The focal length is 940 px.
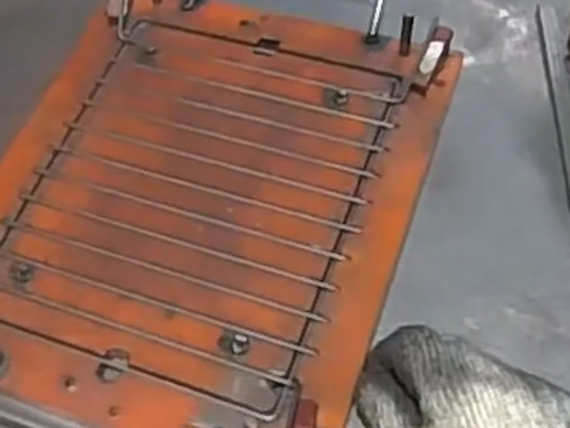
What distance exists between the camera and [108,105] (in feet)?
1.95

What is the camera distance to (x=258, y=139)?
57.3cm

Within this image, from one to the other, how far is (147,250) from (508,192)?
0.702 ft

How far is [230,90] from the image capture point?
23.58 inches

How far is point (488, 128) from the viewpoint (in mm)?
596

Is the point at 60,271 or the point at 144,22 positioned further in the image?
the point at 144,22

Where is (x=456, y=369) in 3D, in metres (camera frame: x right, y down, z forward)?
(0.076, 0.069, 0.437)

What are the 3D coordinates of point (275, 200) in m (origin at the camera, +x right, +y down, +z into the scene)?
(-0.006, -0.008, 0.546)

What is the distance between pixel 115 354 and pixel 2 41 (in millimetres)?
265

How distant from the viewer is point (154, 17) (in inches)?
25.27

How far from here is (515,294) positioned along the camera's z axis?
527 millimetres

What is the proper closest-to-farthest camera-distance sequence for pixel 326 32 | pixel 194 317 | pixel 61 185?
pixel 194 317 → pixel 61 185 → pixel 326 32

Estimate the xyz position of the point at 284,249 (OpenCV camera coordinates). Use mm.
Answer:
(-1, 19, 527)

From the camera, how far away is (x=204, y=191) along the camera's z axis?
1.806ft

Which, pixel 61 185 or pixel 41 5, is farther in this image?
pixel 41 5

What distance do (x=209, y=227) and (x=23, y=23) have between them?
0.23 meters

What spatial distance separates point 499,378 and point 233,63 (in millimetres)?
282

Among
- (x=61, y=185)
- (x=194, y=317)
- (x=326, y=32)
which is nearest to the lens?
(x=194, y=317)

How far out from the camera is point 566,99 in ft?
1.98

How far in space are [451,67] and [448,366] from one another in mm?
238

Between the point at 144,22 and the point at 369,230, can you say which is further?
the point at 144,22

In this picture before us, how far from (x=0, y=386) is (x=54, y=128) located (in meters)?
0.18

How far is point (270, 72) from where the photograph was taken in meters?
0.61
